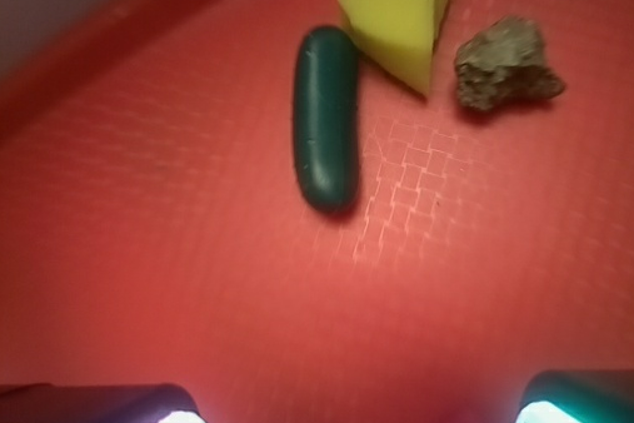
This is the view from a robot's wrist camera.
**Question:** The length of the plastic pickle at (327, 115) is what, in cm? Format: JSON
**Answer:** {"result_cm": 7.4}

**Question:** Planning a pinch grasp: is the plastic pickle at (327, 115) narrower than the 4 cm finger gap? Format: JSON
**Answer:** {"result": true}

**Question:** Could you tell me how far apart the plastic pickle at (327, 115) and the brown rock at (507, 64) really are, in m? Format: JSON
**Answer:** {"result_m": 0.066}

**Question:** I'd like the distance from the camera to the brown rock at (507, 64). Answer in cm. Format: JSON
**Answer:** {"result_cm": 13.7}

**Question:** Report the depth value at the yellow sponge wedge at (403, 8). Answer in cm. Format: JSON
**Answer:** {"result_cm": 14.4}

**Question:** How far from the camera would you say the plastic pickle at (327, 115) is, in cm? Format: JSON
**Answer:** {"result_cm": 15.4}

